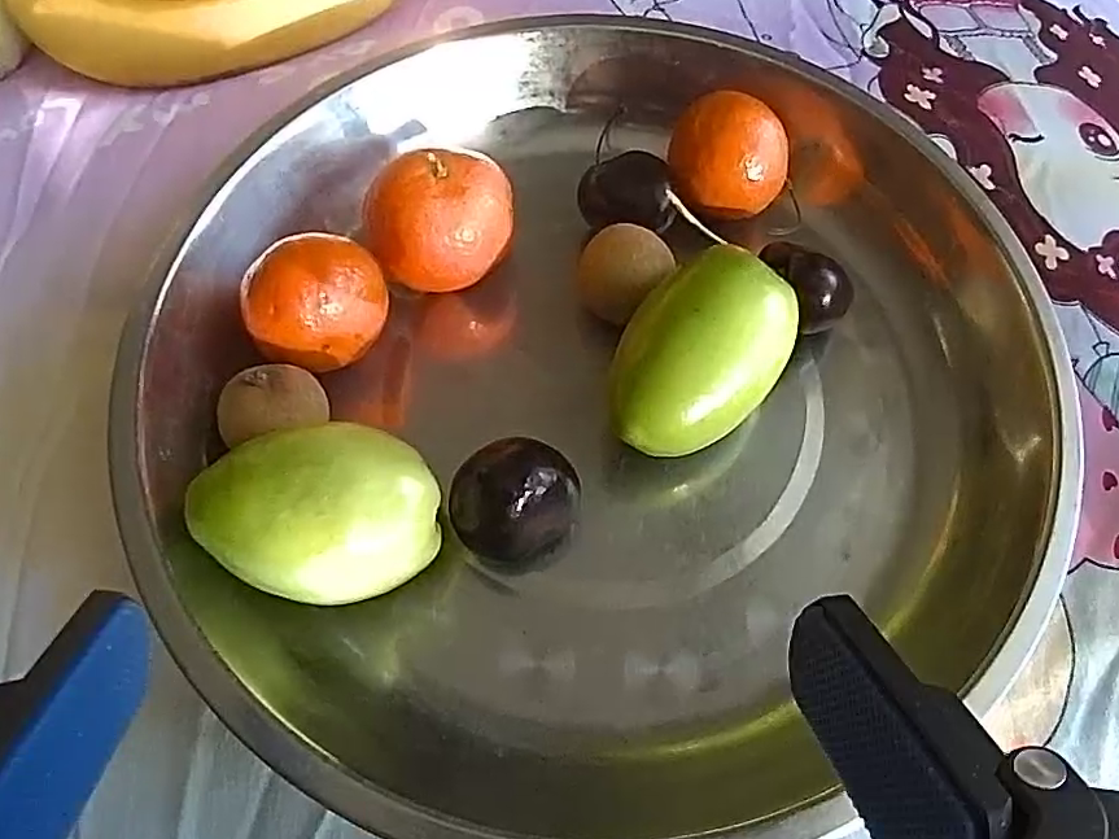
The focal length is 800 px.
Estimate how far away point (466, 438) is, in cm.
19.7
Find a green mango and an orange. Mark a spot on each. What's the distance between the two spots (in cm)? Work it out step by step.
Green mango: at (704, 350), depth ≈ 16.8 cm
Orange: at (315, 298), depth ≈ 18.6 cm
Gap in the image plane ≈ 8.8 cm
Depth gap = 18.6 − 16.8 = 1.8 cm
Distance = √(gap in the image plane² + depth gap²) = √(8.8² + 1.8²) = 9.0 cm
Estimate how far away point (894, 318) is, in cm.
20.1
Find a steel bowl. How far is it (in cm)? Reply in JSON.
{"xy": [589, 720], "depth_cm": 15.8}
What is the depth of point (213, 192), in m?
0.207
